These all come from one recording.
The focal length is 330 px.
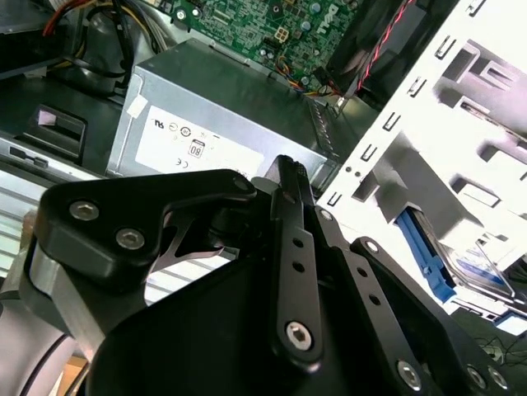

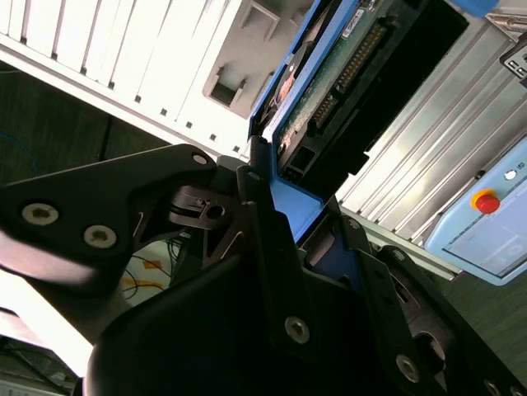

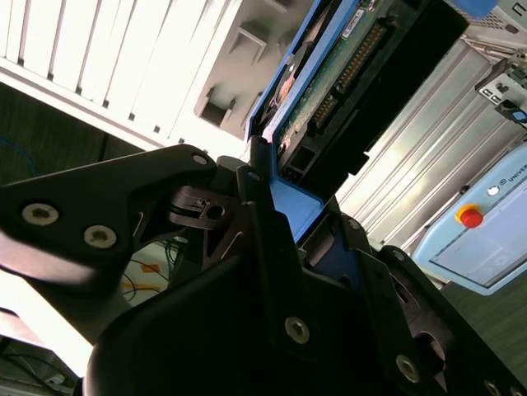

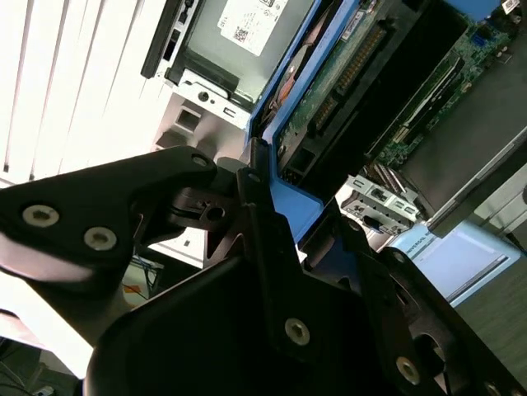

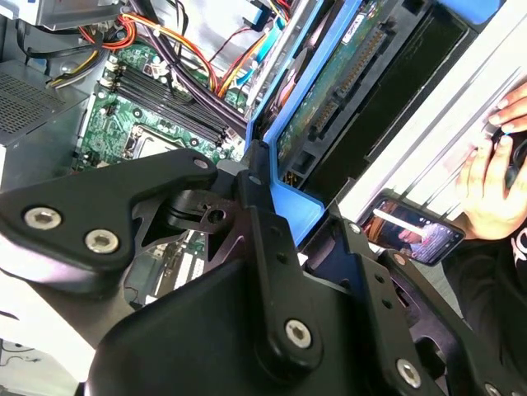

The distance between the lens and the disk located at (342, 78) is one hundred seventeen millimetres.
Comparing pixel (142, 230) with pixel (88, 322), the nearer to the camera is pixel (88, 322).
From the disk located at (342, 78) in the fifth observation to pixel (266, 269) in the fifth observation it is seventy-seven millimetres.
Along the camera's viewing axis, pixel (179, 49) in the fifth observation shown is three hundred three millimetres out.
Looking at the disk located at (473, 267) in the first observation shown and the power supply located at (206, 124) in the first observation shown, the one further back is the disk.
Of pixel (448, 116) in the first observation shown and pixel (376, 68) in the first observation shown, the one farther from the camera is pixel (448, 116) in the first observation shown.
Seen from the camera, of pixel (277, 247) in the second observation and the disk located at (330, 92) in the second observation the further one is the disk located at (330, 92) in the second observation.
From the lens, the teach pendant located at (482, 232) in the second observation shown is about five hundred thirty-two millimetres away.
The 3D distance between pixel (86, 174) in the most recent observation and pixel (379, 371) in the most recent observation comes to eighty-one millimetres.
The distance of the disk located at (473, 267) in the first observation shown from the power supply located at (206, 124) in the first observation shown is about two hundred ninety millimetres.
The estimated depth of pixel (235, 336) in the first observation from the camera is sixty-six millimetres.
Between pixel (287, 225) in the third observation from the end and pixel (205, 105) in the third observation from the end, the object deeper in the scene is pixel (205, 105) in the third observation from the end.
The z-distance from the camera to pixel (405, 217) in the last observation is four hundred seventy-three millimetres.
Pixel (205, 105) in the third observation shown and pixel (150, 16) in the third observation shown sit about one hundred thirty millimetres from each other.
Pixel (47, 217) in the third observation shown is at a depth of seventy millimetres.
